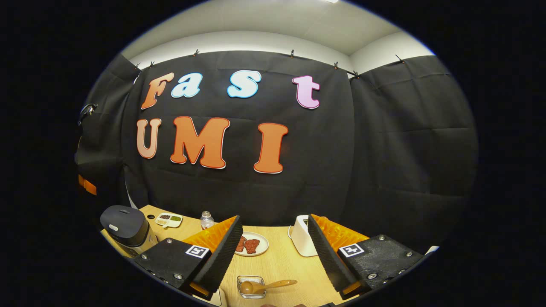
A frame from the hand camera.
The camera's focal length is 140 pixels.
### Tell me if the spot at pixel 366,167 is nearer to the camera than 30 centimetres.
No

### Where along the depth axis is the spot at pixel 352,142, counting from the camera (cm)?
82.2

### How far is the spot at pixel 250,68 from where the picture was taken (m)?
0.699

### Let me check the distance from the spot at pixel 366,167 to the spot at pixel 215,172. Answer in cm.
89.6

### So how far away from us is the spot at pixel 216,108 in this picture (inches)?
27.0

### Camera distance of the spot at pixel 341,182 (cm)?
81.7

